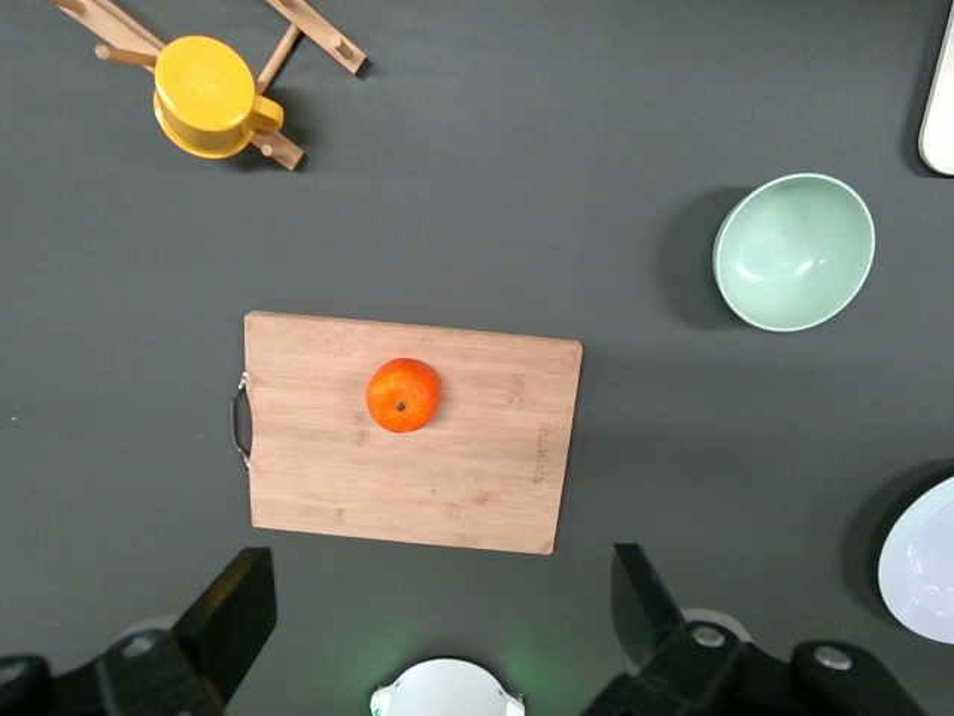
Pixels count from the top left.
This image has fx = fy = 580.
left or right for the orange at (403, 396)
left

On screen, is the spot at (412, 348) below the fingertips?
no

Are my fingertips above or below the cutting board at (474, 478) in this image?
below

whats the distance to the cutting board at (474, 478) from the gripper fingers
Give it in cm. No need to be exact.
44

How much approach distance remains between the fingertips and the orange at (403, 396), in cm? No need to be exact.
36

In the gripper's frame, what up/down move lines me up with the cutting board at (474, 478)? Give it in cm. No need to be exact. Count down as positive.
10

